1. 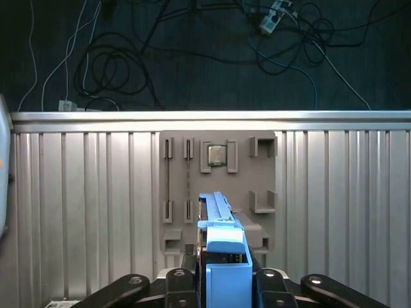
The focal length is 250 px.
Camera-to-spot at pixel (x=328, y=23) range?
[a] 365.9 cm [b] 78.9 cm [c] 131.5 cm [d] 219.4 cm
[c]

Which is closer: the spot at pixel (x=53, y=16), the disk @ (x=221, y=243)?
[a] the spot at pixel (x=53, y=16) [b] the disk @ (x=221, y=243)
[b]

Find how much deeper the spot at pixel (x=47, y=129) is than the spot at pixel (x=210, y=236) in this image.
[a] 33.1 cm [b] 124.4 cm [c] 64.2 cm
[a]

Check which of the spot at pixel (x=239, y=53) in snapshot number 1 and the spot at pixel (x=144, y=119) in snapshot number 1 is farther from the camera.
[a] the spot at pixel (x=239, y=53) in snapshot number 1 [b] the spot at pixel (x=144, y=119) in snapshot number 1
[a]

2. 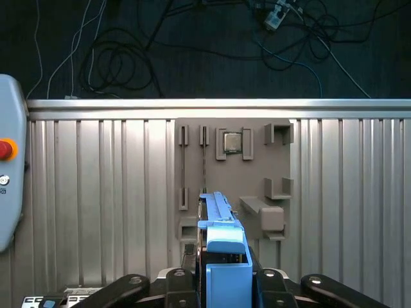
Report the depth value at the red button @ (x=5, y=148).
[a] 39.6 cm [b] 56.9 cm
[a]

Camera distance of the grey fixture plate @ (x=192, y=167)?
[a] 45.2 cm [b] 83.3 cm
[a]

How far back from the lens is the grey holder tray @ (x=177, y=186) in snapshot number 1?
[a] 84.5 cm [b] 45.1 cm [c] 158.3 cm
[b]

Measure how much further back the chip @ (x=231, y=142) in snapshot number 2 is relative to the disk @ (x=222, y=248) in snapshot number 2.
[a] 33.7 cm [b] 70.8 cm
[a]

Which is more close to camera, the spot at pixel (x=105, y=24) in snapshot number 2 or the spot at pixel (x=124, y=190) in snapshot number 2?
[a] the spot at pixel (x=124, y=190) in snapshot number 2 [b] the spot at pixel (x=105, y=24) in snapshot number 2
[a]

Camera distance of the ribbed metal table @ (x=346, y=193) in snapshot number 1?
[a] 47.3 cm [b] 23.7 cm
[a]

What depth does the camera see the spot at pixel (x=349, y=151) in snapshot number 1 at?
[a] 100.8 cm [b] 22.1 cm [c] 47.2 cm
[c]

